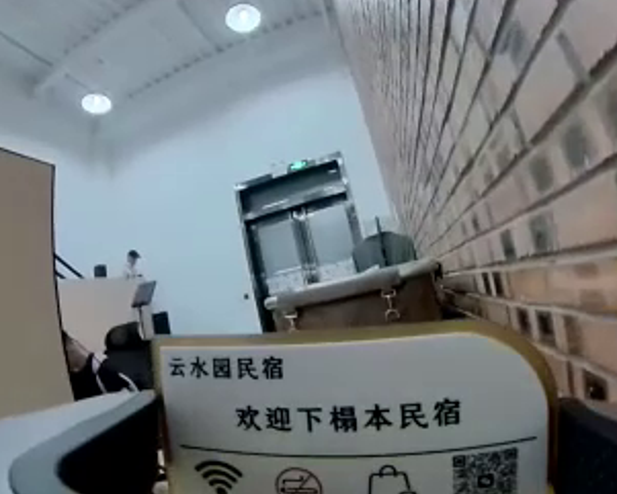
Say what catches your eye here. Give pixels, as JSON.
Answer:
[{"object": "card stand", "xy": [353, 492]}]

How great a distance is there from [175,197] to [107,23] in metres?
3.265

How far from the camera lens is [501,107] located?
12.29 inches

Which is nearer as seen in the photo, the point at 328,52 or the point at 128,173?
the point at 328,52

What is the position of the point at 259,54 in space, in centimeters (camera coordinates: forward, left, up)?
(538.3, 101.0, 365.3)

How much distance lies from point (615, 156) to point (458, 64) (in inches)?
12.94

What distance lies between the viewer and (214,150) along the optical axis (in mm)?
5501

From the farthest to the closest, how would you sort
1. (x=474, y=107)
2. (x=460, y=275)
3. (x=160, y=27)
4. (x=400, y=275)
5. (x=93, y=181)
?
(x=93, y=181) → (x=160, y=27) → (x=460, y=275) → (x=400, y=275) → (x=474, y=107)

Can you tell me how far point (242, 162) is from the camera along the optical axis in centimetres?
533.5

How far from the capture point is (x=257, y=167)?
5259 mm

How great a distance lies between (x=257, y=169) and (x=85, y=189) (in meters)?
3.636

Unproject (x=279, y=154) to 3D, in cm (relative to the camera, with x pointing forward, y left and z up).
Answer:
(516.7, 50.4, 156.3)

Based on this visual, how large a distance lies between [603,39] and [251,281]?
5.173m

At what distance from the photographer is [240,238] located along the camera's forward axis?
5.238m

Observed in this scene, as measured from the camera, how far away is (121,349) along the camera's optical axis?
1969 mm

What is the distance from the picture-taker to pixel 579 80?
6.50 inches

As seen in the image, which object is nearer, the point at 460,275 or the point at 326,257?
the point at 460,275

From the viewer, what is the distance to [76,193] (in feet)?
17.780
